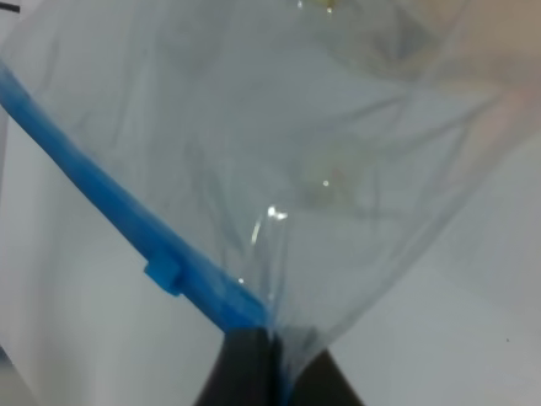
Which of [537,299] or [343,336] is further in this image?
[343,336]

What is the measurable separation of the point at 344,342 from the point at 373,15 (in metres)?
0.129

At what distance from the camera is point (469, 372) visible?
0.240 metres

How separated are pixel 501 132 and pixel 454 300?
0.184 ft

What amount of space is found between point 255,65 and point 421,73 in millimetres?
110

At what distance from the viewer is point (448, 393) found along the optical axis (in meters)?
0.247

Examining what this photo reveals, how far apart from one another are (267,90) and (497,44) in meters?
0.129

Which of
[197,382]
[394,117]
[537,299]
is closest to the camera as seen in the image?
[537,299]

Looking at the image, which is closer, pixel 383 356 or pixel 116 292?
pixel 383 356

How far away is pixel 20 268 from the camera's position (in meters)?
0.659

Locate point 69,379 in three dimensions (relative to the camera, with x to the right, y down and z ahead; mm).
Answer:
(-146, 128, 547)

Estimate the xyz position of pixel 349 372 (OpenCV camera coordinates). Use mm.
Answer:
(30, 64, 285)

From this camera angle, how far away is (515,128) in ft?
0.781

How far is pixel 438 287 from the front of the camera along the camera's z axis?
9.85 inches

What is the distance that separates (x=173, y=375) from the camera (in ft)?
1.357

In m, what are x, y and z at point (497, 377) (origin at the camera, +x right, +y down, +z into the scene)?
(0.069, 0.053, 0.232)

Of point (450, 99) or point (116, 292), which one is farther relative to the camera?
point (116, 292)

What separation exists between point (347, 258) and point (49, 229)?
372 mm

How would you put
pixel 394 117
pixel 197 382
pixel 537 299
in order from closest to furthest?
pixel 537 299, pixel 394 117, pixel 197 382

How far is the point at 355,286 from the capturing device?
283 mm

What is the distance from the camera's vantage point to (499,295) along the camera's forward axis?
0.749 feet

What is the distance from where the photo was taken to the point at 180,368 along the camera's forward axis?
0.409 m

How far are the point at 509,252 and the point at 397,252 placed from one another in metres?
0.052
